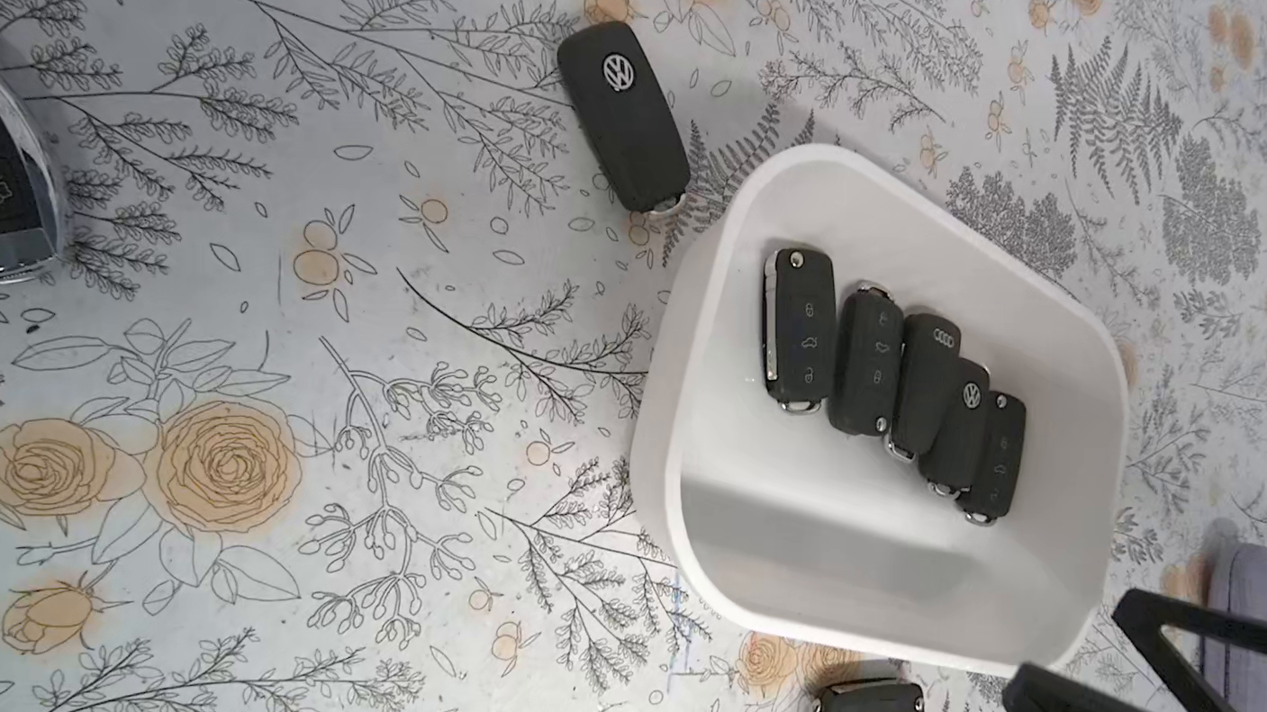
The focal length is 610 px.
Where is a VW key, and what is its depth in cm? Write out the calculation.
Location: (624, 118)
Opposite edges: (587, 137), (668, 103)
Size in pixels = sqrt((668 - 587)**2 + (137 - 103)**2) = 88 px
True size ~ 3.6 cm
Distance = focal length * true size / size in pixels = 610 * 3.6 / 88 = 25.0 cm
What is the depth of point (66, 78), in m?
0.173
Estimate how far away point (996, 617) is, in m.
0.310
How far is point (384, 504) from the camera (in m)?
0.212
